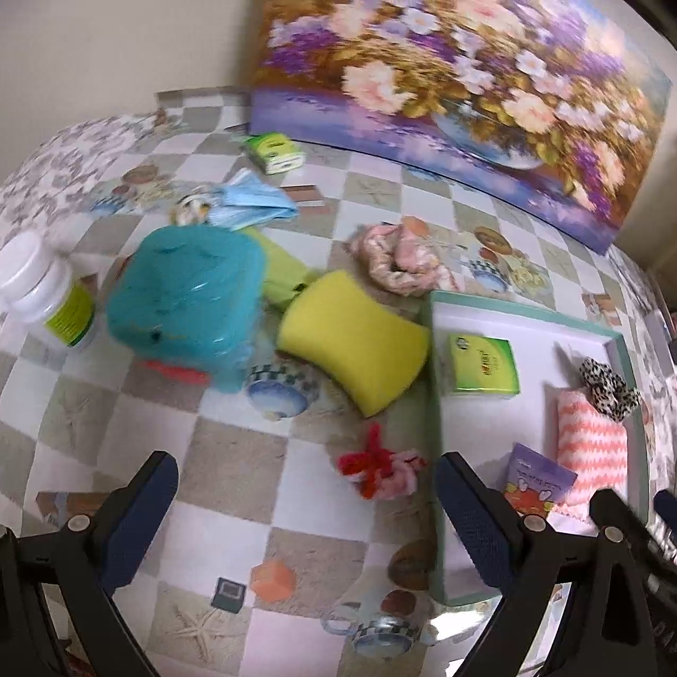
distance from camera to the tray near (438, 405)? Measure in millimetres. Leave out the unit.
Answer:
198
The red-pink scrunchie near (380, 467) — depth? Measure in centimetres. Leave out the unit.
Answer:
19.4
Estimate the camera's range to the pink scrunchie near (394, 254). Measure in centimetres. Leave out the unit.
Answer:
25.8
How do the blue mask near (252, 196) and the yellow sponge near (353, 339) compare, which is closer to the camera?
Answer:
yellow sponge
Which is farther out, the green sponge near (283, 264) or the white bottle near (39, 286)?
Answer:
green sponge
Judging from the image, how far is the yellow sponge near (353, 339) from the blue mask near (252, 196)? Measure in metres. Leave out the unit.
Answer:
0.156
